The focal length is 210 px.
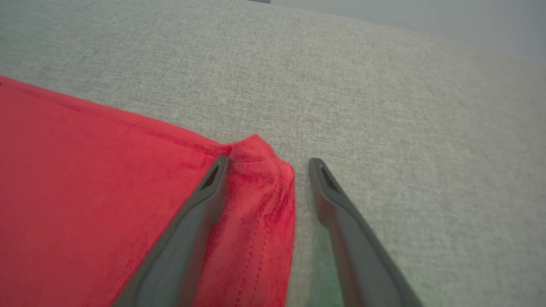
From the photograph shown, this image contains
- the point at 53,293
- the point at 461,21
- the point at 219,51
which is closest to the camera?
the point at 53,293

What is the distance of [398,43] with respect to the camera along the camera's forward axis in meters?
0.17

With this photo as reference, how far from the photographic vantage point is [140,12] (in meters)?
0.15

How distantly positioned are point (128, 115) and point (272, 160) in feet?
0.26

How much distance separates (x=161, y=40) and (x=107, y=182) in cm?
10.0

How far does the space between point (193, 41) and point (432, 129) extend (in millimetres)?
163

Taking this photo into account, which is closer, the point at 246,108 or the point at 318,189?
the point at 318,189

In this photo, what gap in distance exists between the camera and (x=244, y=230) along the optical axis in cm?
8.4

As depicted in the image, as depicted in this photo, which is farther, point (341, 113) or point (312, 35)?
point (312, 35)

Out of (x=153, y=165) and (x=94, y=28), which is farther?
(x=94, y=28)

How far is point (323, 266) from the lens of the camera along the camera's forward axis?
3.23 inches

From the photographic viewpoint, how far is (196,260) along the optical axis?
65 millimetres

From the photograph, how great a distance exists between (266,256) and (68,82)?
0.14 m

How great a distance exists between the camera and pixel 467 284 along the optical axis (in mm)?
84

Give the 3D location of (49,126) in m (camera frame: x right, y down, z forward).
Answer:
(-0.108, -0.012, 0.096)

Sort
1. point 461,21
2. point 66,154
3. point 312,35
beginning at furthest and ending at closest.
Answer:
point 461,21, point 312,35, point 66,154

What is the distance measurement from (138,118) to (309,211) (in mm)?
98

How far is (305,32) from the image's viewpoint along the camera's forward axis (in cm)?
16.0

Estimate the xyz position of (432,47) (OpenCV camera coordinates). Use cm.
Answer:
(13.7, -8.8, 17.1)

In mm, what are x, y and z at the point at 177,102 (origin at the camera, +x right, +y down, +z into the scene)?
(-51, -26, 112)

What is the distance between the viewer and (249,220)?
8.5 centimetres

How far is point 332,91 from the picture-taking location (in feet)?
0.42

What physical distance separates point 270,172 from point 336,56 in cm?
10.5
